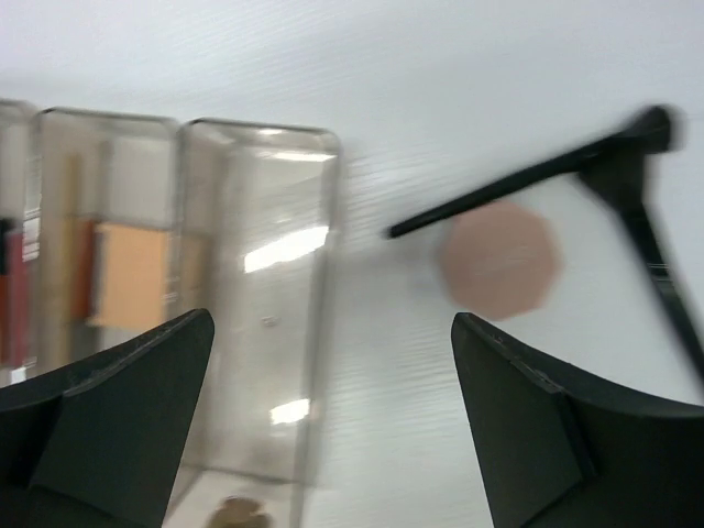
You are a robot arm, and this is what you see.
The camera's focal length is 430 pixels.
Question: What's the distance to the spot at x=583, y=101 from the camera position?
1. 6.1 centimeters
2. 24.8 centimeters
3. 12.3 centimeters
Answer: 2.

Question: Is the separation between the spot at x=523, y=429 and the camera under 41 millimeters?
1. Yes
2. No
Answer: 2.

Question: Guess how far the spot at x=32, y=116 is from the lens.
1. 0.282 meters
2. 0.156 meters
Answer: 1.

